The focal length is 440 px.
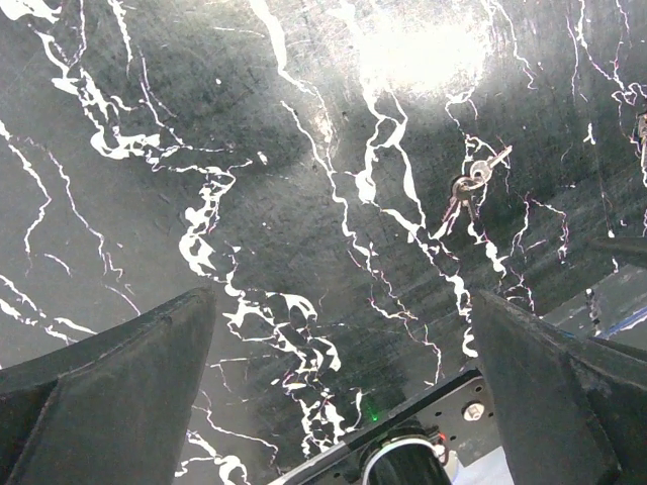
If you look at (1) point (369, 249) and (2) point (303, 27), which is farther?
(1) point (369, 249)

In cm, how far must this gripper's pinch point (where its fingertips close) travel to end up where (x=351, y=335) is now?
16.8

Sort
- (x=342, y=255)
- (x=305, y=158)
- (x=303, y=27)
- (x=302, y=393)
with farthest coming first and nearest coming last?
(x=302, y=393) → (x=342, y=255) → (x=305, y=158) → (x=303, y=27)

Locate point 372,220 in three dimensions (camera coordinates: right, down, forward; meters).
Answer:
(0.031, -0.014, 0.274)

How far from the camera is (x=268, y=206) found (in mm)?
254

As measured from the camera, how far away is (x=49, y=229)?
0.23 m

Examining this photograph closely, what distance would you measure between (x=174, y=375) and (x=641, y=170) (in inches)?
13.52

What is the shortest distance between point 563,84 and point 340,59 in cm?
14.5

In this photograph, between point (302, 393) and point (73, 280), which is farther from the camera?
point (302, 393)

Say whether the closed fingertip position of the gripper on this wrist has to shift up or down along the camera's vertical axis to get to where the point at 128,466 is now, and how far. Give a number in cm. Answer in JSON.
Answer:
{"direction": "down", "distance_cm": 2.9}

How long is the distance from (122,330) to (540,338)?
97mm

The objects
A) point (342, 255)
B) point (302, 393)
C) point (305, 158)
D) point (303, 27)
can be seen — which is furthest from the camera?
point (302, 393)

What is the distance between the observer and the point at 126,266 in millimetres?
251

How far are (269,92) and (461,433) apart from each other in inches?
13.27

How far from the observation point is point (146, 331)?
0.343 ft

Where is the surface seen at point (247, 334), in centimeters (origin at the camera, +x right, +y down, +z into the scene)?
(-5.0, 6.1, 28.9)

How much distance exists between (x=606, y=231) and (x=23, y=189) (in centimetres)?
38.1

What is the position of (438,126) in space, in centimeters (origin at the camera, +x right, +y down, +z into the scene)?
(6.8, -6.9, 25.6)

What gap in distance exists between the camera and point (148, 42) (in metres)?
0.21

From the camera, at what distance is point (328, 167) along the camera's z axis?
0.827ft

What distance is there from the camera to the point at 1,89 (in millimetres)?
202

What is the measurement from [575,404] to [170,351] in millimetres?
96

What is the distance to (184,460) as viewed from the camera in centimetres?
32.4

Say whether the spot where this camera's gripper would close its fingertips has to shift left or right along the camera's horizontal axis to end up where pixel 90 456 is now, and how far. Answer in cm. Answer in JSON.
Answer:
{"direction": "left", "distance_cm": 4.9}

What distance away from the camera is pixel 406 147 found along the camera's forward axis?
0.845 ft

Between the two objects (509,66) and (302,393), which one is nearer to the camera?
(509,66)

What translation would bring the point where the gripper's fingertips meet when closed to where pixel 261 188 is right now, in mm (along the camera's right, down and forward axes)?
(-41, -50, 100)
